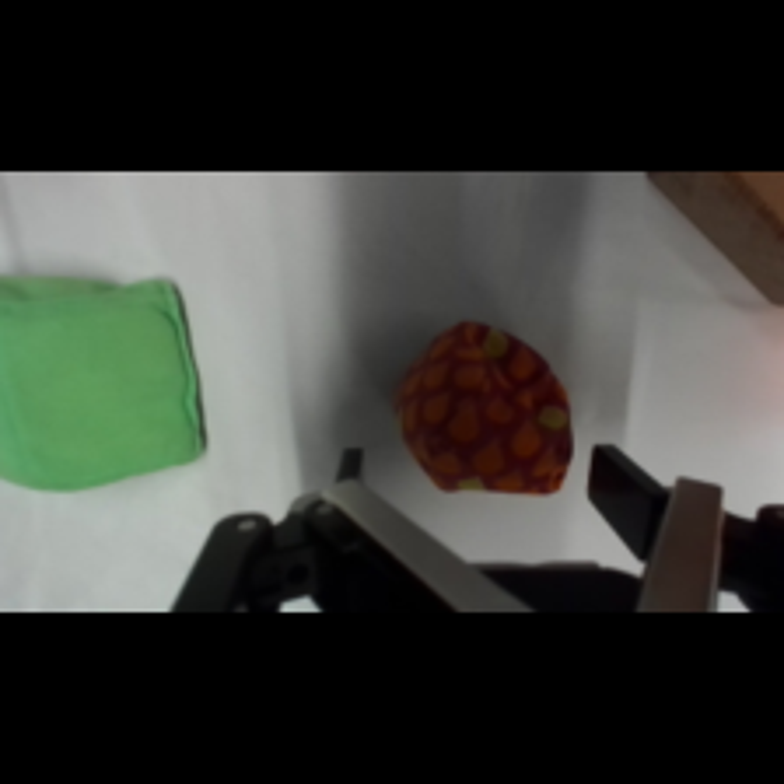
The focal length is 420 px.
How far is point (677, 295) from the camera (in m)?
0.187
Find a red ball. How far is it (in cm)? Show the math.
Position in the image: (484, 407)
Edges: (397, 407), (568, 407)
Size in pixels = 568 − 397 = 171 px
Actual size ≈ 6.5 cm
Depth = focal length × actual size / size in pixels = 420 × 6.5 / 171 = 16.0 cm
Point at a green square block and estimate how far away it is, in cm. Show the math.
Position in the image: (96, 383)
Edges: (103, 281), (103, 484)
Size in pixels = 484 − 281 = 203 px
Actual size ≈ 8.4 cm
Depth = focal length × actual size / size in pixels = 420 × 8.4 / 203 = 17.4 cm
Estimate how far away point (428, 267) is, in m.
0.184
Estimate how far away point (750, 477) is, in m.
0.210
